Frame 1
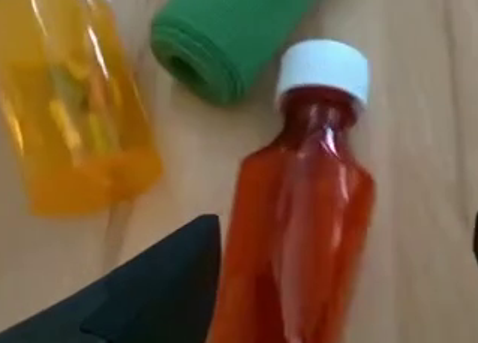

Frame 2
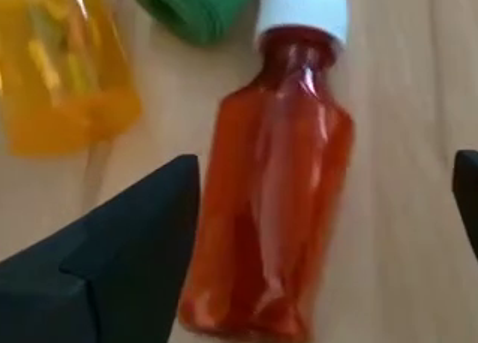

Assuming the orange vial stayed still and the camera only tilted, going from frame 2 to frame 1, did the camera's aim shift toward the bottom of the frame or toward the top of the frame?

toward the top of the frame

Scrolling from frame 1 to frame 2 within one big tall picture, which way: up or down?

down

